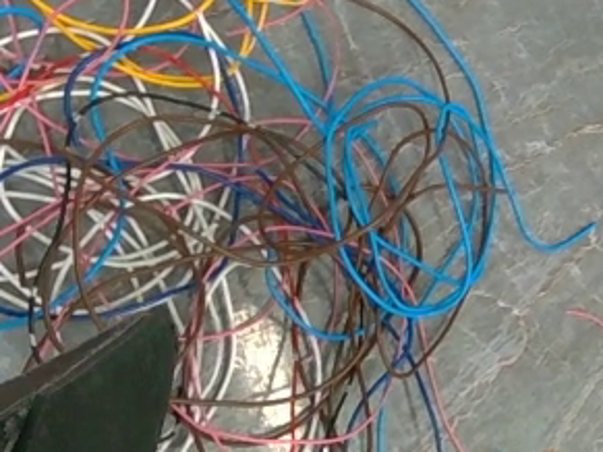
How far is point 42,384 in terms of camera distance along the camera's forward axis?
11.1 centimetres

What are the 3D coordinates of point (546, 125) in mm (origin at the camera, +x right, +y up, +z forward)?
(109, 45, 351)

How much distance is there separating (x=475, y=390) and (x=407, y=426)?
1.31 inches

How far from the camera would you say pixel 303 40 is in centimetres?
31.9

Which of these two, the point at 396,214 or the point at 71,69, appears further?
the point at 396,214

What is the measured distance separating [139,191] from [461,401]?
147mm

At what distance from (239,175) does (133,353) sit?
0.555 ft

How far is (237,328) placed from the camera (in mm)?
291

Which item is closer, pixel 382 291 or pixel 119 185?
pixel 119 185

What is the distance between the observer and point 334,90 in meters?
0.321

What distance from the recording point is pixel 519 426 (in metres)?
0.326

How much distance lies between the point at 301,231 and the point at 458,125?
0.282 feet

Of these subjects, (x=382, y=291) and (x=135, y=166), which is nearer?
(x=135, y=166)

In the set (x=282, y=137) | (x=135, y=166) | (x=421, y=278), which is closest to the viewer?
(x=135, y=166)

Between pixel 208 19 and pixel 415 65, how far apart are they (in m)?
0.086

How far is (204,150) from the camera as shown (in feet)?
0.971

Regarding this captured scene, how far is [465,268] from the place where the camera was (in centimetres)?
30.9

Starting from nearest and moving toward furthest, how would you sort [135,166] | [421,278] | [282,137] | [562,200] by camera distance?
1. [135,166]
2. [282,137]
3. [421,278]
4. [562,200]

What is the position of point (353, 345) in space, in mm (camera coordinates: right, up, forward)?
(19, -44, 299)

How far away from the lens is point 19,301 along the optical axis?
10.69 inches

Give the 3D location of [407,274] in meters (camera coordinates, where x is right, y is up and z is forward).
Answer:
(0.042, -0.019, 0.319)

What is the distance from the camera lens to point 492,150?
1.083ft

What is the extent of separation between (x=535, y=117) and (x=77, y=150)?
19.1cm
